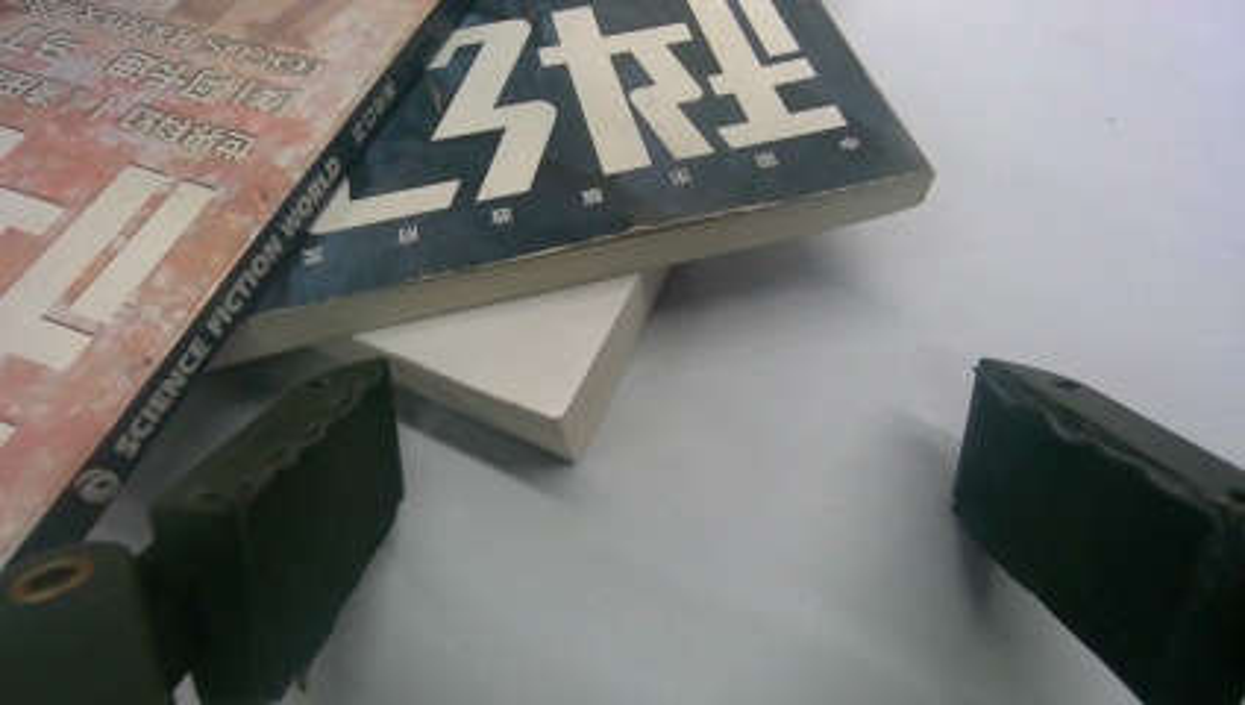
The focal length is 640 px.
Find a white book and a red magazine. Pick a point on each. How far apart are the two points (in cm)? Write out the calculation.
White book: pixel (515, 365), depth ≈ 8.8 cm
Red magazine: pixel (133, 207), depth ≈ 8.3 cm
Offset in the image plane ≈ 5.3 cm
Depth offset = 8.8 - 8.3 = 0.5 cm
Straight-line distance = √(offset in the image plane² + depth offset²) = √(5.3² + 0.5²) = 5.3 cm
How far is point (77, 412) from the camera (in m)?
0.069
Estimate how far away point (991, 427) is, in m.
0.077
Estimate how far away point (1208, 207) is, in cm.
12.3
